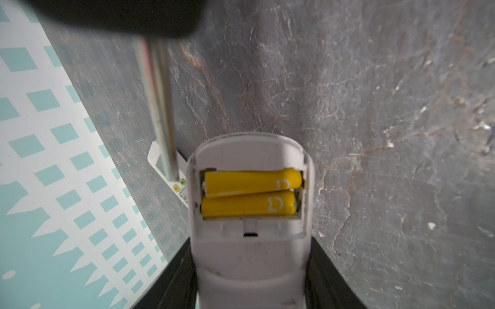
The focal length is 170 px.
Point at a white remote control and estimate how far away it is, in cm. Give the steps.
Location: (249, 149)
Opposite edges: (189, 220), (311, 220)
Size in the image = 311 - 189 = 122 px
True size ≈ 5.6 cm
Distance from the camera = focal length · true size / size in the image = 170 · 5.6 / 122 = 7.8 cm
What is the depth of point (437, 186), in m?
0.097
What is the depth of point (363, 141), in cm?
10.6
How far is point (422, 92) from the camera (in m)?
0.083
